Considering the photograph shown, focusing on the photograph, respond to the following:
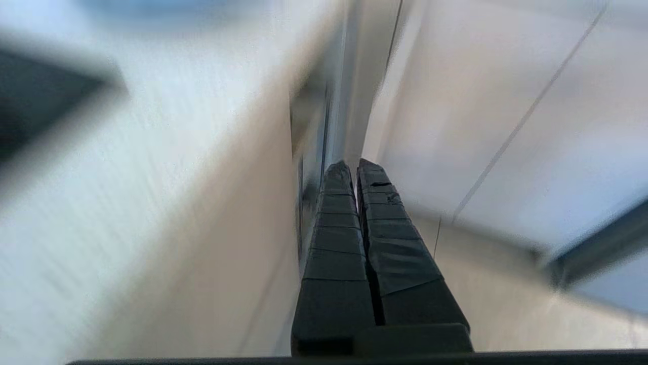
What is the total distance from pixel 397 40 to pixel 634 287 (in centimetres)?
90.6

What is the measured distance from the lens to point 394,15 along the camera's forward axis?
618 mm

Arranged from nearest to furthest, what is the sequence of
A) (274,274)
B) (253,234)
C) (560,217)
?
(253,234)
(274,274)
(560,217)

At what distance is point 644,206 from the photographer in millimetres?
758

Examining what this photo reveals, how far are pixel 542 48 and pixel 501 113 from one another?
15.5cm

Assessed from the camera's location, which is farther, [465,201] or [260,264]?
[465,201]

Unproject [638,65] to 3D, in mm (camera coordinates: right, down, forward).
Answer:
(525, -203, 541)

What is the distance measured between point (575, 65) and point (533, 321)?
29.62 inches

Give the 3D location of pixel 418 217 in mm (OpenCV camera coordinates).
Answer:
(333, 104, 1152)

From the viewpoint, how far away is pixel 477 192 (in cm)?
92.1

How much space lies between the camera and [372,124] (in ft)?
2.82

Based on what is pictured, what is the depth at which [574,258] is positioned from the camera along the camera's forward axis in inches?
38.77

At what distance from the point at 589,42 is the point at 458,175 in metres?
0.42

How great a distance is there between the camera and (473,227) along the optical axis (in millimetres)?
1141

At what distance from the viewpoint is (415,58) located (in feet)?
2.20

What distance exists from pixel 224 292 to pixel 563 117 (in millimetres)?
715

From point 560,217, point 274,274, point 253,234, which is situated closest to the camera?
point 253,234

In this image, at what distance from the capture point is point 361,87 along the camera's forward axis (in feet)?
2.56

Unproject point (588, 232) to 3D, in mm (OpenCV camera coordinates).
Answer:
(720, 122, 881)

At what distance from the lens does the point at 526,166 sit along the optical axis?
2.592ft

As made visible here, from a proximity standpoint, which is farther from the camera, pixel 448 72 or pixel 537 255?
pixel 537 255

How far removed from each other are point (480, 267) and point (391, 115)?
602 mm

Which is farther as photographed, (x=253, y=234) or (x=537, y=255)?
(x=537, y=255)
